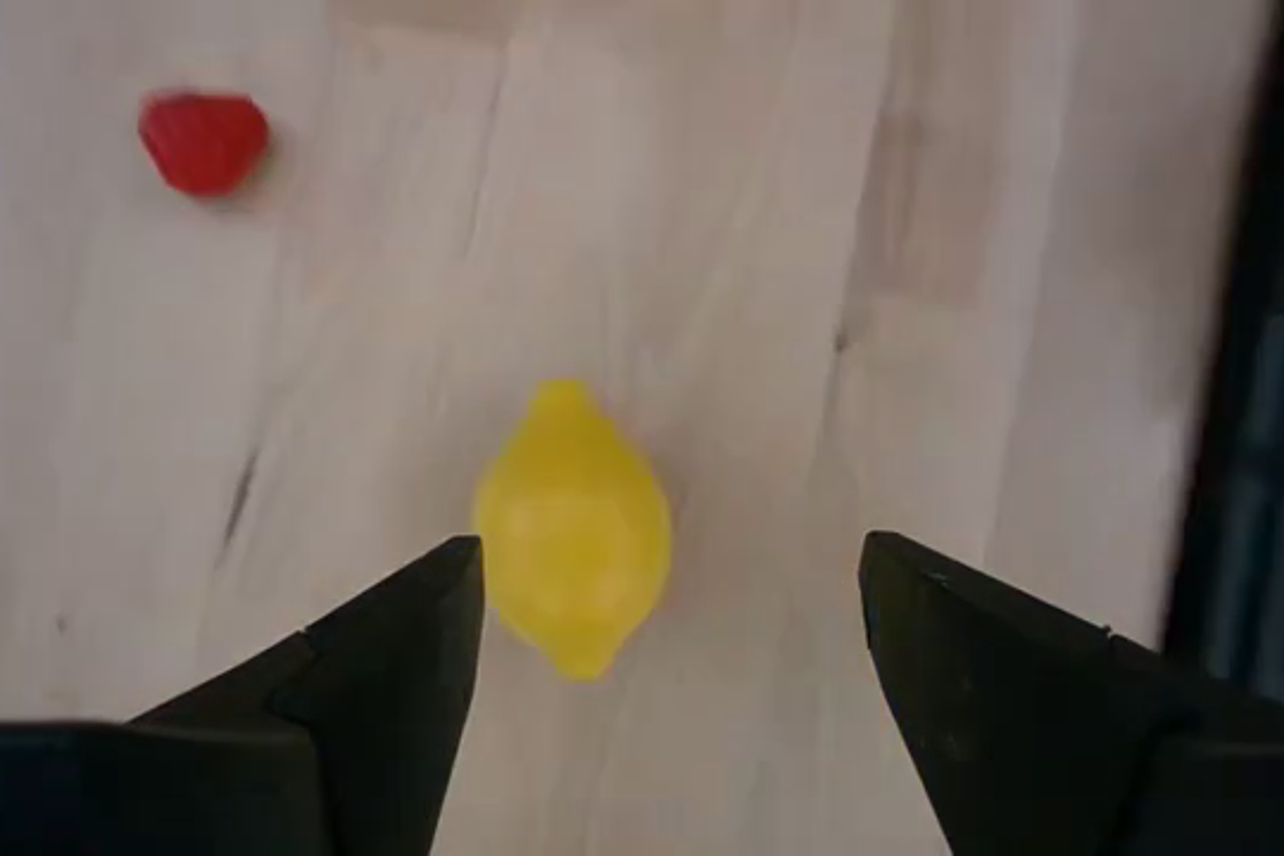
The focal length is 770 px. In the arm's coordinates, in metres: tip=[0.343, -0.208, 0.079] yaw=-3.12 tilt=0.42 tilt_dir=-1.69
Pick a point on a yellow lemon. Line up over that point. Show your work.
Yellow lemon: at (574, 533)
Spot straight below the gripper: (623, 548)
Gap right in the image ≈ -0.010 m
Gap up in the image ≈ 0.002 m
Image right, in the arm's axes = (cos(yaw), sin(yaw)) = (cos(-3.12), sin(-3.12)) = (-1.000, -0.022)
Image up, in the arm's axes = (-sin(yaw), cos(yaw)) = (0.022, -1.000)
Move = gap right · image right + gap up · image up = -0.010 · (-1.000, -0.022) + 0.002 · (0.022, -1.000) = (0.010, -0.002) m
New position = tip + move = (0.343, -0.208) + (0.010, -0.002) = (0.353, -0.210) m
Distance to move = √(0.010² + (-0.002)²) = 0.010 m
Lined up already (within 0.02 m)? 0.010 < 0.02, so yes
